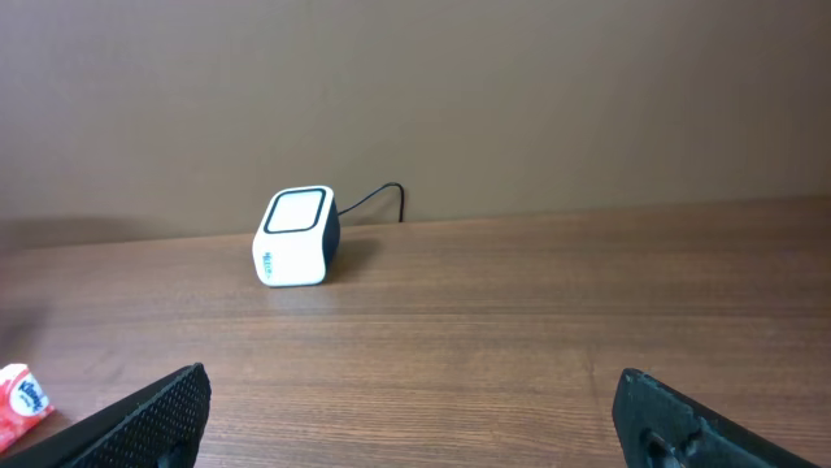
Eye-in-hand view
Determine where the white barcode scanner lies with respect to the gripper's fingertips, reporting x, y, z in cm with camera axes x right, y down, z forward. Answer: (-13.4, -3.4, 41.0)
Find the displacement vector from the gripper fingertips to the long red packet, in cm, with components along the camera axes, x right, y down, z forward. Answer: (-32.2, 10.5, 25.3)
